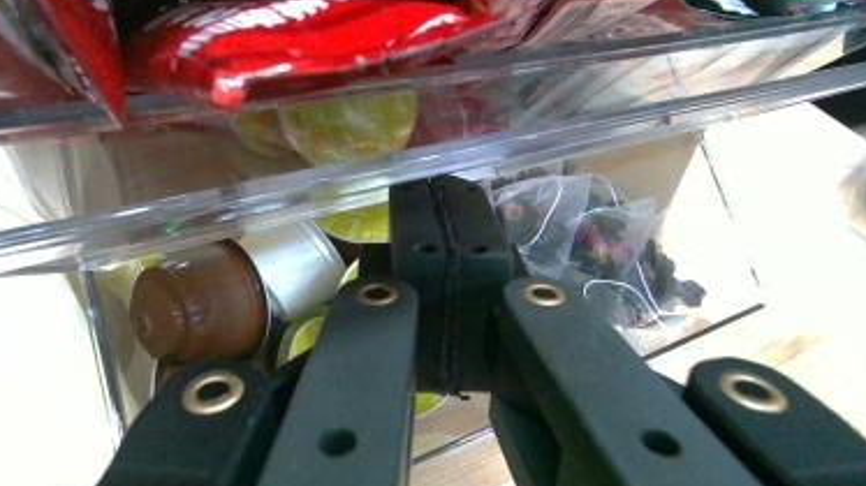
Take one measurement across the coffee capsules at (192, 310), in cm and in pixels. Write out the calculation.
Actual size ~ 4.6 cm
Edge pixels: (133, 330), (265, 287)
Size in the image = sqrt((265 - 133)**2 + (330 - 287)**2) = 139 px
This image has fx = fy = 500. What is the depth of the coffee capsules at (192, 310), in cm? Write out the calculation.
Distance from the camera = focal length * actual size / size in the image = 500 * 4.6 / 139 = 16.5 cm
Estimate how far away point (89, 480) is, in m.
0.207
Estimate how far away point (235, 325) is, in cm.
17.6
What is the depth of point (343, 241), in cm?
19.0
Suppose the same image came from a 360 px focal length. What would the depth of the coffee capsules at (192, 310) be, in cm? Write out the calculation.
Distance from the camera = focal length * actual size / size in the image = 360 * 4.6 / 139 = 11.9 cm
